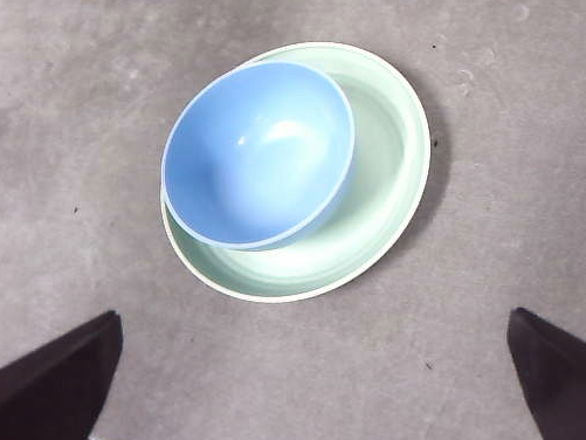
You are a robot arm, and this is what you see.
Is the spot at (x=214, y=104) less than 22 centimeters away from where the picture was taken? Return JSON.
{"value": false}
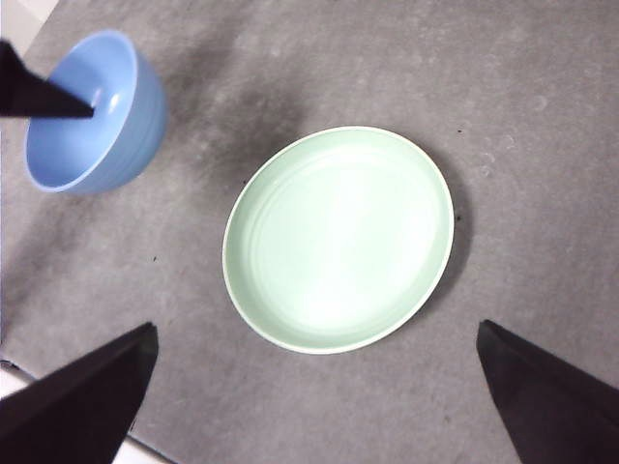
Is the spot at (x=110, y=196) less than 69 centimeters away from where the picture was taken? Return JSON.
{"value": true}
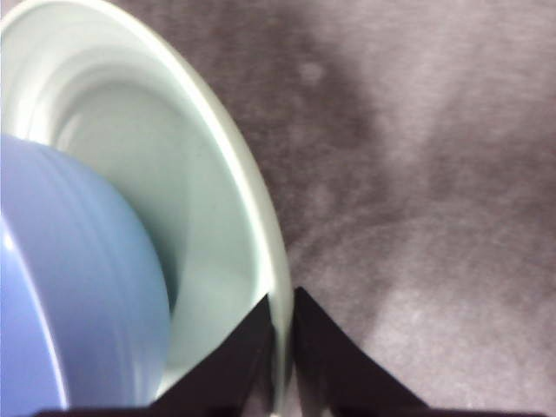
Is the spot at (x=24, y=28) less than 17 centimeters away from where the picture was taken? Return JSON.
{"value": true}
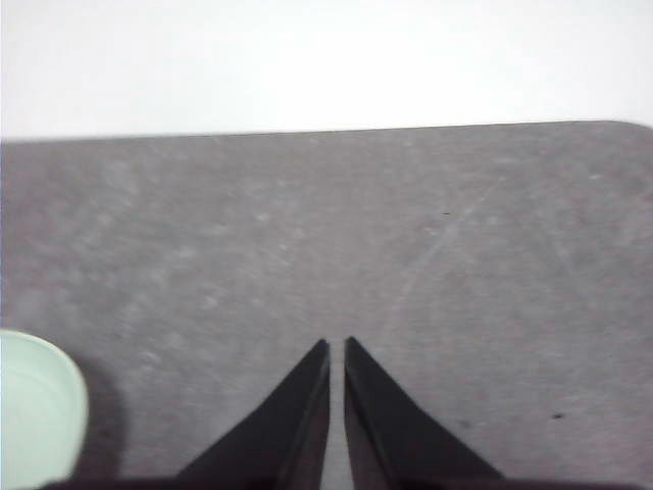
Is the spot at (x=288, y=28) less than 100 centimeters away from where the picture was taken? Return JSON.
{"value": true}
